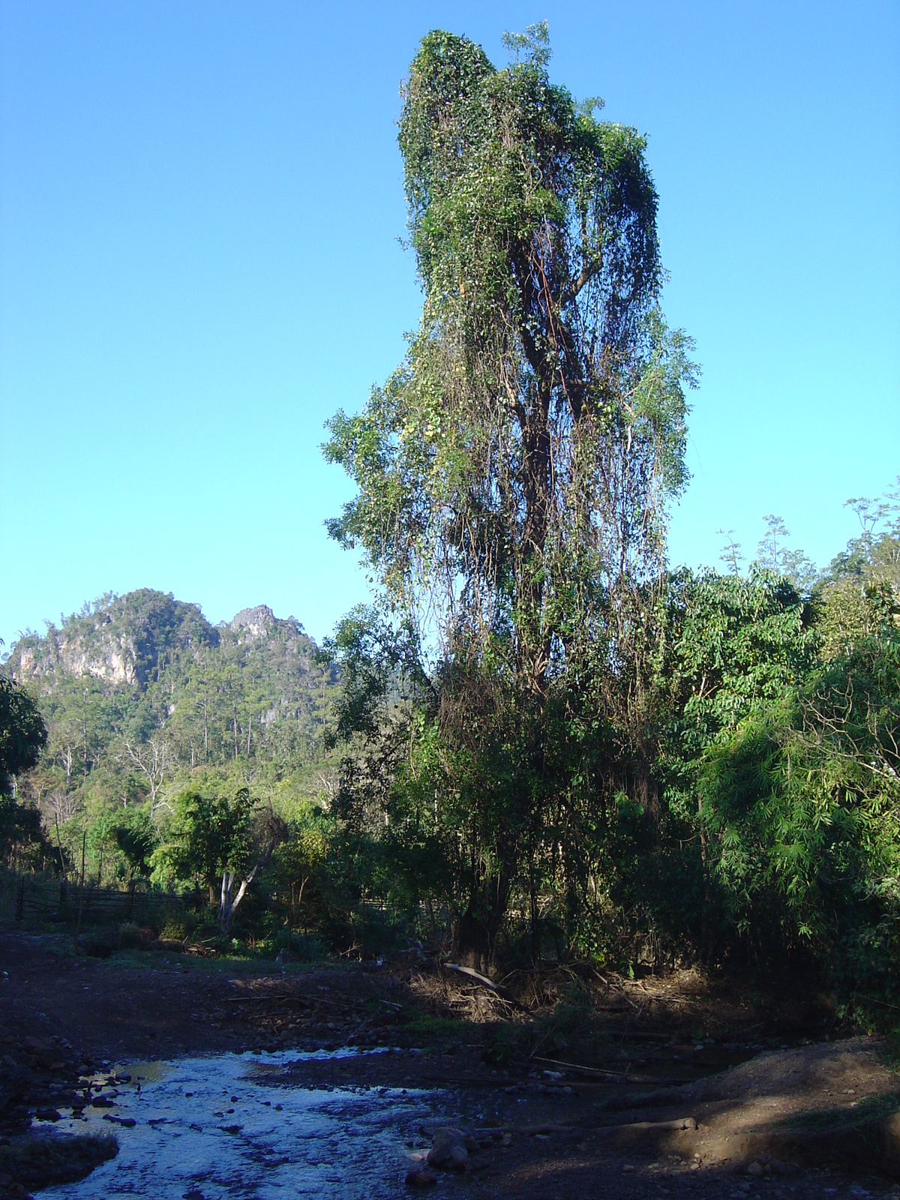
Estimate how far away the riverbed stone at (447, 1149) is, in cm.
648.4
